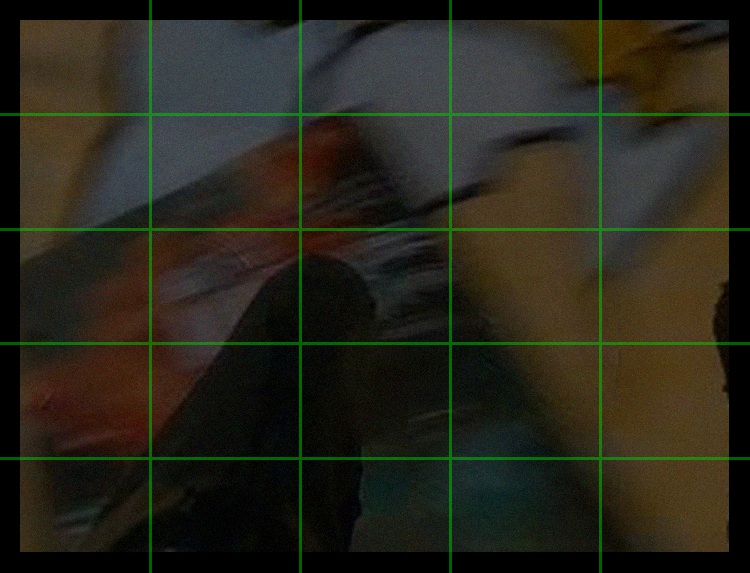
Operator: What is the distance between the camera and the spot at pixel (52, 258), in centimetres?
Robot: Roughly 31.5 centimeters
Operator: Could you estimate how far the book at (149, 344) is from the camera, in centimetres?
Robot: Roughly 28.4 centimeters
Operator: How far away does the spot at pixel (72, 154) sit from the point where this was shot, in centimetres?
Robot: Roughly 33.7 centimeters
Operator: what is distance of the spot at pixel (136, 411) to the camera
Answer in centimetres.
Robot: Roughly 27.2 centimeters
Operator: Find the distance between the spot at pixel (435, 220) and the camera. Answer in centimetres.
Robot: Roughly 28.2 centimeters
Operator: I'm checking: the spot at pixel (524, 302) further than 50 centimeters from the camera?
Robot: No
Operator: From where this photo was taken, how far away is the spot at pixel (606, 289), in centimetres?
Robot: Roughly 25.9 centimeters
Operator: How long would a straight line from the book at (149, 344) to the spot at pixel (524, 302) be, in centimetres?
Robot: Roughly 11.4 centimeters
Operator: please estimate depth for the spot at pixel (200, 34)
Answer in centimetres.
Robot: Roughly 35.9 centimeters
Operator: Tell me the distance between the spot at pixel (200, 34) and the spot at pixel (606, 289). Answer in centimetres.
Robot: Roughly 19.7 centimeters
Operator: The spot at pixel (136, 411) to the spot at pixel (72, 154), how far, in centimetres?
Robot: Roughly 11.4 centimeters
